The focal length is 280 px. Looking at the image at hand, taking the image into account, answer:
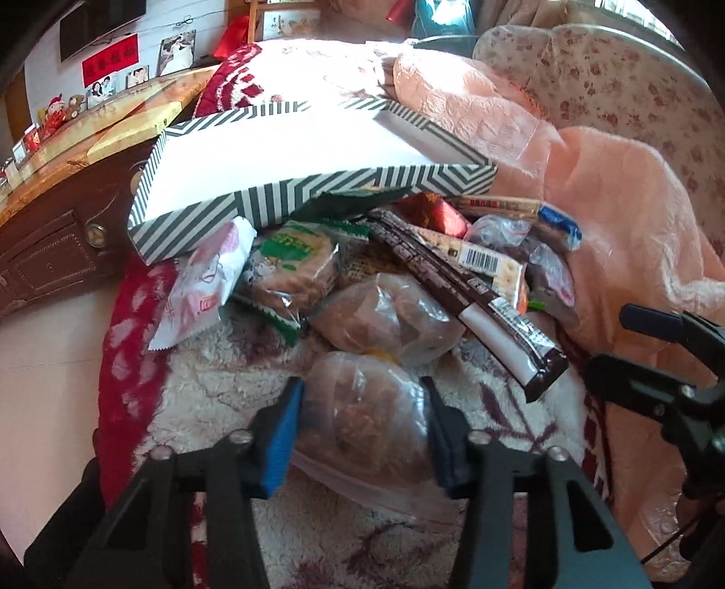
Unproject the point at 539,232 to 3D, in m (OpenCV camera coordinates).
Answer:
(0.144, -0.063, 0.183)

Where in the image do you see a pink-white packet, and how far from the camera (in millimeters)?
(204, 285), 116 millimeters

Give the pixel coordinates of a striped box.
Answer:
(316, 190)

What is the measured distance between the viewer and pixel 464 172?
21.7 cm

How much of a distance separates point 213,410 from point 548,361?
6.27 inches

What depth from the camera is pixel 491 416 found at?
0.14 meters

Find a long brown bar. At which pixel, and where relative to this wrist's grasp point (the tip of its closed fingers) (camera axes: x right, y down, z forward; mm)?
(466,290), offset (51, -45, -5)

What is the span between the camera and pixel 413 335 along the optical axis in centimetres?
12.5

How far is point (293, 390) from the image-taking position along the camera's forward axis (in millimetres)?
103

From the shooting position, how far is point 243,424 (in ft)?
0.39

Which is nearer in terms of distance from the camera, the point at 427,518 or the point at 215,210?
the point at 427,518

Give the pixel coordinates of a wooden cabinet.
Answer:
[59,212]

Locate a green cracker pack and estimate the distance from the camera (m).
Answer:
(295, 263), 0.136 m

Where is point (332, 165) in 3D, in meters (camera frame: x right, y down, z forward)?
(-0.025, -0.142, 0.243)

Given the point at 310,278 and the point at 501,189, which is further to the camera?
the point at 501,189

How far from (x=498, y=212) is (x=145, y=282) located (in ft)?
0.93

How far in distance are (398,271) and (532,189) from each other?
0.721ft

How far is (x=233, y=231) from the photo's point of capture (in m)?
0.13

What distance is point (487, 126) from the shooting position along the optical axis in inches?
11.43

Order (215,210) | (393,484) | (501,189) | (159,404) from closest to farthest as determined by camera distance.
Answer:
(393,484)
(159,404)
(215,210)
(501,189)

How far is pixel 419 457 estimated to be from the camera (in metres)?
0.08

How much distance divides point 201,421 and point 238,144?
0.936 ft
